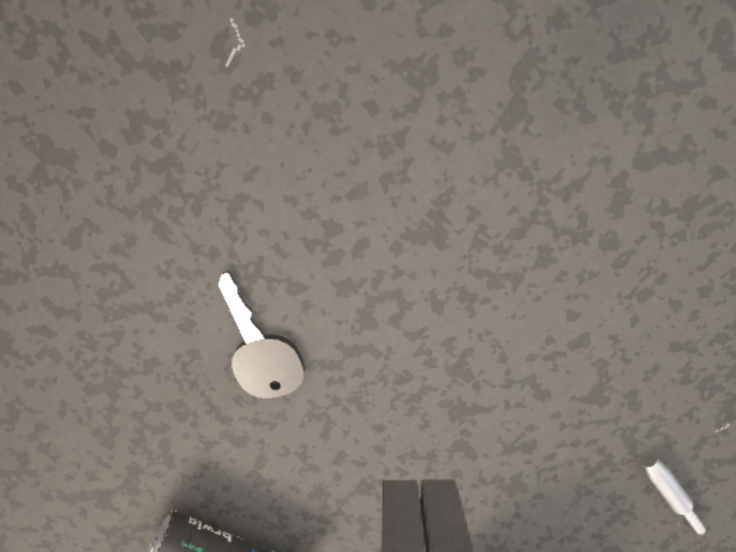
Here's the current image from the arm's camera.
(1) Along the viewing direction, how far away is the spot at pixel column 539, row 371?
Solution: 19.4 cm
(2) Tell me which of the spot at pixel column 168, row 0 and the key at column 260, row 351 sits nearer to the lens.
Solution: the spot at pixel column 168, row 0
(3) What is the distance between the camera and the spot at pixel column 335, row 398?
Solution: 19.9 cm
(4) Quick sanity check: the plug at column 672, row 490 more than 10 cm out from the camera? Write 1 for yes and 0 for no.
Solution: 1
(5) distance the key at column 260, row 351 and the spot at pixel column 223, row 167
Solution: 6.3 cm
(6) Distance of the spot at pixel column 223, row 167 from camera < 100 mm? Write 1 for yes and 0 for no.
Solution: 0
